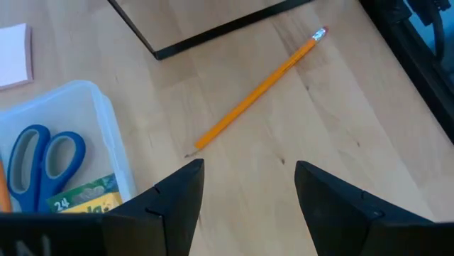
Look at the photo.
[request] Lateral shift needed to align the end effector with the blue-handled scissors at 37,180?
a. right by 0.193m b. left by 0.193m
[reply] b.
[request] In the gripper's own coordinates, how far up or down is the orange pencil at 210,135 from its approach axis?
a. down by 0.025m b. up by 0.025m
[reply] a.
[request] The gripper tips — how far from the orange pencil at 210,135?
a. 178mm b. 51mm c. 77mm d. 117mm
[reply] d.
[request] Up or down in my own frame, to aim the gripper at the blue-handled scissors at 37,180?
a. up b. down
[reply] b.
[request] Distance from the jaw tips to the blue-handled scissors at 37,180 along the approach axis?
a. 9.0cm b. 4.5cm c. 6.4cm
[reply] a.
